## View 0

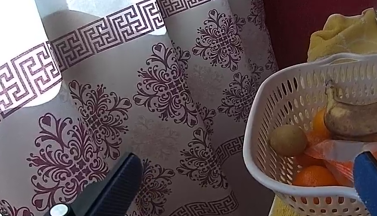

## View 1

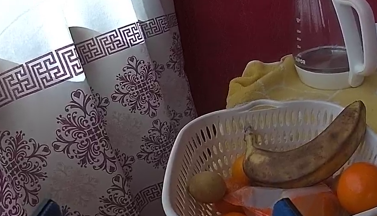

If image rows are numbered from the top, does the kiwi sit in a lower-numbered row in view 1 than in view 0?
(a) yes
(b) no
b
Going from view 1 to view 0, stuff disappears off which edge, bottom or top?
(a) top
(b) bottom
a
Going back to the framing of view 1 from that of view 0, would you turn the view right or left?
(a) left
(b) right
b
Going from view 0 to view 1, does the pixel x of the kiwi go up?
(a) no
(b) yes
a
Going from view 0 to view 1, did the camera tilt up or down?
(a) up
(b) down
a
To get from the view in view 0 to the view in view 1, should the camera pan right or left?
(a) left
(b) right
b
